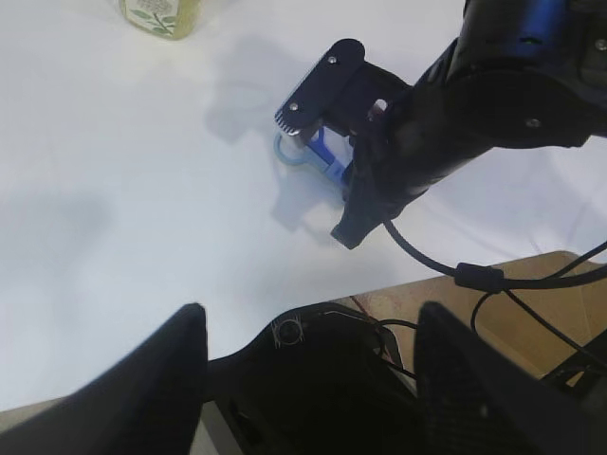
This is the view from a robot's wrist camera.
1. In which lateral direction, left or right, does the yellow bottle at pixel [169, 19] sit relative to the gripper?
left
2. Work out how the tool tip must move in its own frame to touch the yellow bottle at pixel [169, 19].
left by 0.110 meters, up by 0.081 meters and forward by 0.294 meters
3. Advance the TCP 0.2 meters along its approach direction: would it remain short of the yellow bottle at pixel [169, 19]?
yes
